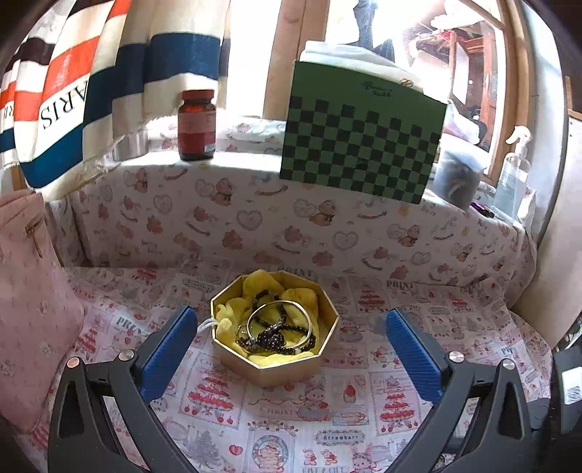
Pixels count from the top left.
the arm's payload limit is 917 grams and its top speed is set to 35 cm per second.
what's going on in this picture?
a gripper with two blue pads is held over a table with a patterned cloth, facing an octagonal container of yellow and dark items, with a checkered box, a dark red jar and a pump bottle near the window behind.
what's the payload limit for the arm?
917 grams
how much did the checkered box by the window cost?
can't tell from a photo
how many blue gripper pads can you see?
there are two blue pads.
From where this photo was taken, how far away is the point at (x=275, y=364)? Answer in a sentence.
That's 15.6 centimetres.
